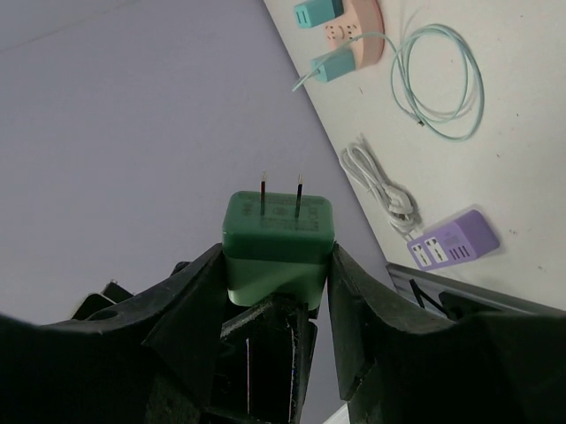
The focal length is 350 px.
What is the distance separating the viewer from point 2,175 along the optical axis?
0.644m

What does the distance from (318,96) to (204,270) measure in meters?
0.620

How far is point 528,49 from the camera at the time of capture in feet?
0.820

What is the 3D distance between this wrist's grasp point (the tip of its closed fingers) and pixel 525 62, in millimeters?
246

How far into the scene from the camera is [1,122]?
0.649 meters

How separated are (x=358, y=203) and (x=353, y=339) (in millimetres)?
675

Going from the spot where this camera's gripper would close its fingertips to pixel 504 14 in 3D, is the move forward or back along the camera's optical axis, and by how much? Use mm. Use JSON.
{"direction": "forward", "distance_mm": 105}

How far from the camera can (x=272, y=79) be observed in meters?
0.731

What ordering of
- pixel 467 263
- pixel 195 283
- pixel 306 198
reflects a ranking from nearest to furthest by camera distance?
pixel 195 283 → pixel 306 198 → pixel 467 263

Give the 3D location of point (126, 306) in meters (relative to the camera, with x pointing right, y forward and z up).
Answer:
(-0.039, 0.082, -0.023)

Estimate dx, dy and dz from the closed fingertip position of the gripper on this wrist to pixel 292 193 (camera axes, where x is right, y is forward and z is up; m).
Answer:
(0.010, 0.577, 0.054)

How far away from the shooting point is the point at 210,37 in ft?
2.347

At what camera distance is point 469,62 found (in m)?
0.303

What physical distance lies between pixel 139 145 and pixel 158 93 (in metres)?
0.113

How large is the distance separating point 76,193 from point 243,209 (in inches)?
26.08

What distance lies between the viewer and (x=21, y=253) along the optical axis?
2.106 ft

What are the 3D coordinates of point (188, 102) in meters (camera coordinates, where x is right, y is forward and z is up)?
(-0.205, 0.703, 0.220)

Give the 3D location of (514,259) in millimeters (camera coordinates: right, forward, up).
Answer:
(238, 365, -52)

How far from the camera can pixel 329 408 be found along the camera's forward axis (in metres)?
0.719

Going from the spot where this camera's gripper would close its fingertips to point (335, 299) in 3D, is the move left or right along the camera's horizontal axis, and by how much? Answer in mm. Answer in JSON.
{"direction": "right", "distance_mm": 21}

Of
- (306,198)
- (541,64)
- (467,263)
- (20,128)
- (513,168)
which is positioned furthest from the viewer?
(20,128)

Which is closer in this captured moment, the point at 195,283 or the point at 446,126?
the point at 195,283

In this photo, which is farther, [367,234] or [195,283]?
[367,234]

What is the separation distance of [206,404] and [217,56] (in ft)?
2.383

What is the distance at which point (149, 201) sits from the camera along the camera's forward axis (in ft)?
2.240

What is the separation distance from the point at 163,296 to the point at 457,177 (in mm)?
380

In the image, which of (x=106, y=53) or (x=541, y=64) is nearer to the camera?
(x=541, y=64)
